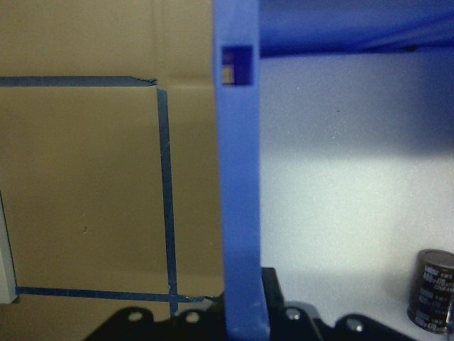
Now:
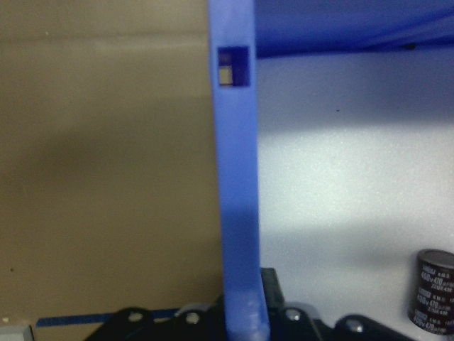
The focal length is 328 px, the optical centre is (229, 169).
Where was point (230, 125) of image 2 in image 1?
moved
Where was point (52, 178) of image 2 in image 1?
out of view
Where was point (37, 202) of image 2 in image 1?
out of view
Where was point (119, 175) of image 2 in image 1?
out of view
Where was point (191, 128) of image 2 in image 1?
out of view
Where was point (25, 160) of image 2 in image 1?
out of view
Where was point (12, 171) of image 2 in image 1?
out of view
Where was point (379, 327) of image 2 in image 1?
on the gripper
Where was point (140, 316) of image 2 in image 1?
on the gripper
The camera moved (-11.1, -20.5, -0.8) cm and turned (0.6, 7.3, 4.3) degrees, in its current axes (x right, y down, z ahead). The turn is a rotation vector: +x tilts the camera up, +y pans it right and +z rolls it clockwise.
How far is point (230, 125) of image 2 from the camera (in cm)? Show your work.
In image 1: it moved, so can't triangulate
Depth by eye: about 8.7 cm
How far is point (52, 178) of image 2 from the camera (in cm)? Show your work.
In image 1: out of view, so can't triangulate
Depth by eye: about 28.2 cm
